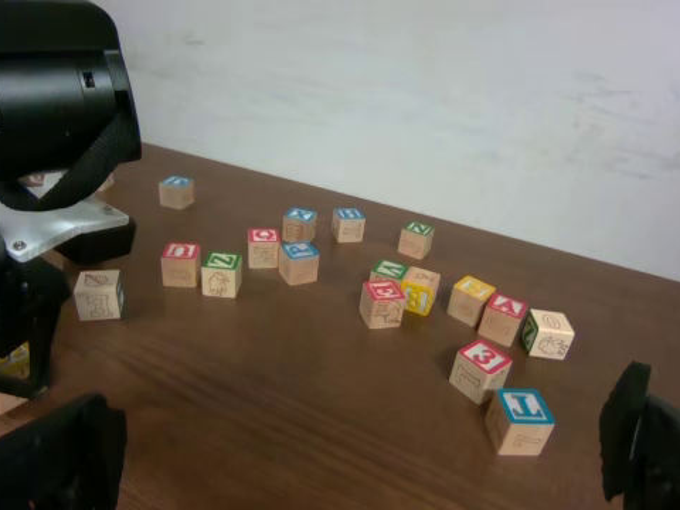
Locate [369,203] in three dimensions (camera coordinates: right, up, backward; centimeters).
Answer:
(4.1, 7.3, -64.9)

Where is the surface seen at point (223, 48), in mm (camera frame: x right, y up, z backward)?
(-166, 293, -651)

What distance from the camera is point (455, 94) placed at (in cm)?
55.7

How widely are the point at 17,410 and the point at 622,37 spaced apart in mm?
622

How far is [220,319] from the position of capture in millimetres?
391

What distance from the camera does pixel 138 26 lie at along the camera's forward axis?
68.8 centimetres

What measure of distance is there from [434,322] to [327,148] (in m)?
0.330

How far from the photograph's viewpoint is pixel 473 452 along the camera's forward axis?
301mm

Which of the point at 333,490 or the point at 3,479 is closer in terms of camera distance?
the point at 3,479

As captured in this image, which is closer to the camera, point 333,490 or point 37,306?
point 37,306

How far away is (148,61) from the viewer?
70.7cm

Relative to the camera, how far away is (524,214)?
58.6 centimetres

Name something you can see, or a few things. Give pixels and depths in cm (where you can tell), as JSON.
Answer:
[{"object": "blue cube", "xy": [519, 420], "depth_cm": 28.8}, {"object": "yellow cube", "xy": [13, 363]}]

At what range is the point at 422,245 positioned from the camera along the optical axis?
0.513 m

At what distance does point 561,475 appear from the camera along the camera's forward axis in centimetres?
29.3

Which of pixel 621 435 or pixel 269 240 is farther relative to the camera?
pixel 269 240

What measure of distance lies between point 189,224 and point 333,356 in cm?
26.6

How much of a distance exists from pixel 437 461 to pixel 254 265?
259 millimetres
